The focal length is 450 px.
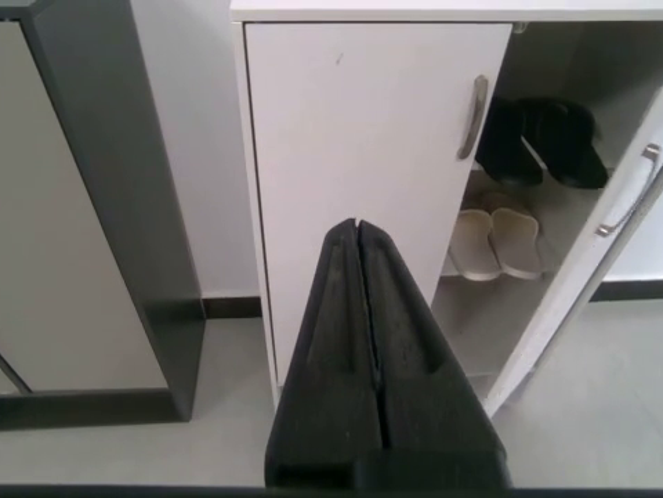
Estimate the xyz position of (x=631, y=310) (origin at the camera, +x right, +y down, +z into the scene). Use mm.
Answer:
(671, 138, 1013)

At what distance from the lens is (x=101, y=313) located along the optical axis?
0.587 metres

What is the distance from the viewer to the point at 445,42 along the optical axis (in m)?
0.390

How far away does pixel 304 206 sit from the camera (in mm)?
494

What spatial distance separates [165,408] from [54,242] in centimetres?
39.1

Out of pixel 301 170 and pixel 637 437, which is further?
pixel 637 437

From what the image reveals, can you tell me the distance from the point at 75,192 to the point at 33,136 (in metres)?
0.067

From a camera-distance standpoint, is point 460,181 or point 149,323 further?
point 149,323

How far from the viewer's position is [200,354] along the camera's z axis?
2.988 feet

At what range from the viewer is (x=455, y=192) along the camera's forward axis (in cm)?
49.8

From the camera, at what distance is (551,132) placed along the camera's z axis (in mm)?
570

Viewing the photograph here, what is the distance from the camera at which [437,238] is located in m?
0.542

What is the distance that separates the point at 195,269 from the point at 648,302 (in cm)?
100.2

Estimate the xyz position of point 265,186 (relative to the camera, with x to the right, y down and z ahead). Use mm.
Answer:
(-69, -65, 471)

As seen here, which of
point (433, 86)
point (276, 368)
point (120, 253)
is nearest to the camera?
point (433, 86)

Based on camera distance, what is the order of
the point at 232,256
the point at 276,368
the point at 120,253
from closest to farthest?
the point at 120,253 → the point at 276,368 → the point at 232,256

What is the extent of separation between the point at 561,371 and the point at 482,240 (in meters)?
0.405

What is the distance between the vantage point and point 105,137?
48.6 cm

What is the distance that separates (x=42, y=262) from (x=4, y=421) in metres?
0.447

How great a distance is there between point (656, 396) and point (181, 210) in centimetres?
97.9

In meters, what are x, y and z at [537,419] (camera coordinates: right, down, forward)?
(0.387, 0.320, 0.843)

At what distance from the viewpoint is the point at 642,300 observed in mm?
1031

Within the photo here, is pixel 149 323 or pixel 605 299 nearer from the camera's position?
pixel 149 323
